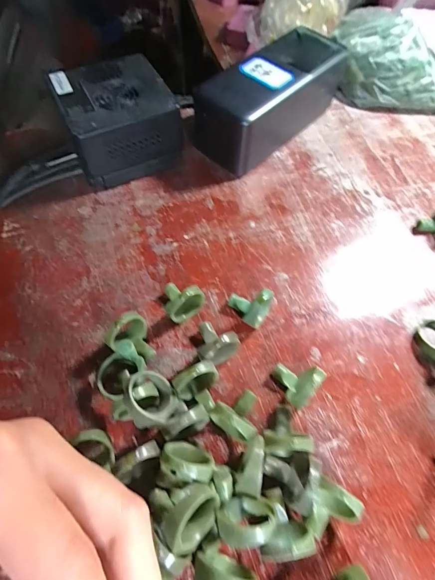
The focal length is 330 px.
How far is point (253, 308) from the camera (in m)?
0.194
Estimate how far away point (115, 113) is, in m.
0.226
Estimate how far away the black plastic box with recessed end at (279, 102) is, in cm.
26.3
